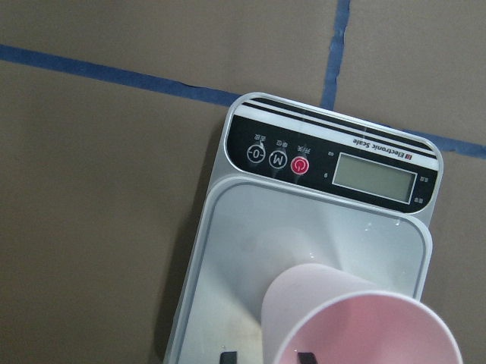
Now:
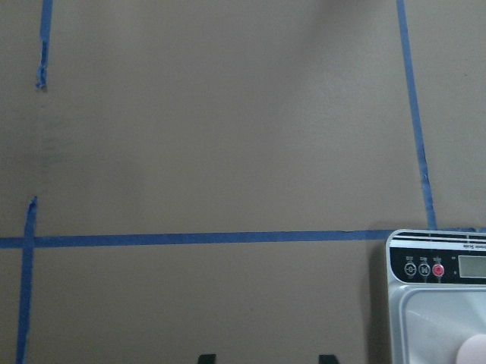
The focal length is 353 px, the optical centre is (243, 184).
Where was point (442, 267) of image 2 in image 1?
[307, 162]
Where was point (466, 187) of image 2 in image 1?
[401, 64]
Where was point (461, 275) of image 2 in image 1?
[334, 181]
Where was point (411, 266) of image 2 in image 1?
[258, 150]
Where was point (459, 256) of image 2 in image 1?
[341, 154]
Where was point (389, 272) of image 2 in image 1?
[221, 150]
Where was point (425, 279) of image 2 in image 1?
[274, 173]
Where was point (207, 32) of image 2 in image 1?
out of view
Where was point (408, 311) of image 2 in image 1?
[221, 207]
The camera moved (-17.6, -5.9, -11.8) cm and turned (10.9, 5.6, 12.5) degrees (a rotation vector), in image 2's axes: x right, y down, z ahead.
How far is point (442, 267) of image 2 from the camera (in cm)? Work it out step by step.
Same point in image 1: (307, 162)
Lens distortion: small
Without the rotation = (307, 162) rotated by (-10.9, -5.6, -12.5) degrees = (273, 219)
Disparity in x = 273 - 442 = -169 px
Pixels from centre = 273 - 243 = 30 px
Depth = (focal length × move right - pixels from centre × move ahead) / disparity = (353 × (-17.6) - 30 × (-11.8)) / (-169) = (-6212.8 - (-354)) / (-169) = -5858.8 / (-169) = 34.7 cm
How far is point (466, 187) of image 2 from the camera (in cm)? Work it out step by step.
Same point in image 1: (401, 64)
Lens distortion: small
Without the rotation = (401, 64) rotated by (-10.9, -5.6, -12.5) degrees = (335, 113)
Disparity in x = 335 - 466 = -131 px
Pixels from centre = 335 - 243 = 92 px
Depth = (focal length × move right - pixels from centre × move ahead) / disparity = (353 × (-17.6) - 92 × (-11.8)) / (-131) = (-6212.8 - (-1085.6)) / (-131) = -5127.2 / (-131) = 39.1 cm
